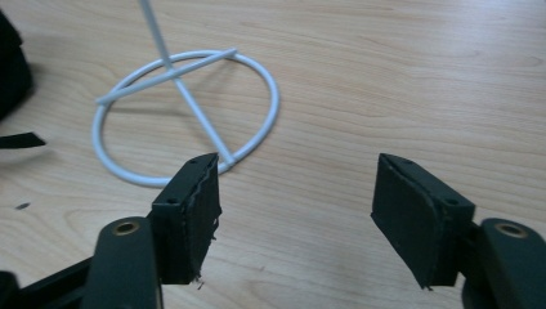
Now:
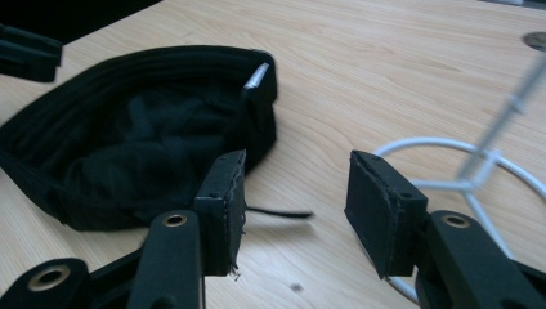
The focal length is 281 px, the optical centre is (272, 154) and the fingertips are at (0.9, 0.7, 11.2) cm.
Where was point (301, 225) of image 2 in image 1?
[43, 153]
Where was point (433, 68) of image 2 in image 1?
out of view
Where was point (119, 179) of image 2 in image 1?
out of view
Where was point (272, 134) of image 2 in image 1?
[26, 83]
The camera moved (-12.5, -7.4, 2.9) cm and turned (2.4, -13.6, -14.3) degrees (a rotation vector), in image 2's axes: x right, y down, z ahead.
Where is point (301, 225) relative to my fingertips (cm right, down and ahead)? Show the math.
In image 1: (43, 153)
Lens distortion: small
Without the rotation = (43, 153) rotated by (-2.4, 13.6, 14.3) degrees = (142, 123)
Parallax in x = 142 - 301 = -159 px
Pixels from centre = 142 - 272 = -130 px
Depth = (focal length * move right - pixels from centre * move ahead) / parallax = (281 * (-12.5) - (-130) * 2.9) / (-159) = (-3512.5 - (-377)) / (-159) = -3135.5 / (-159) = 19.7 cm
Right of the camera = (x - centre x) * depth / focal length = (301 - 272) * 19.7 / 281 = 2.0 cm
Down from the camera = (y - centre y) * depth / focal length = (225 - 154) * 19.7 / 281 = 5.0 cm
Offset = (right, down, depth) - fingertips = (2.0, 5.0, 19.7) - (0.9, 0.7, 11.2) = (1.1, 4.3, 8.5) cm
Between the fingers? no
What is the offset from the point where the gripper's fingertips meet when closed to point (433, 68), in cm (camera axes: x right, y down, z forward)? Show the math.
In image 1: out of view, so can't triangulate
Depth: about 29.9 cm
Right of the camera: about 17.3 cm
Down from the camera: about -9.2 cm
Offset = (right, down, depth) - fingertips = (17.3, -9.2, 29.9) - (0.9, 0.7, 11.2) = (16.4, -9.9, 18.7) cm
Between the fingers? no
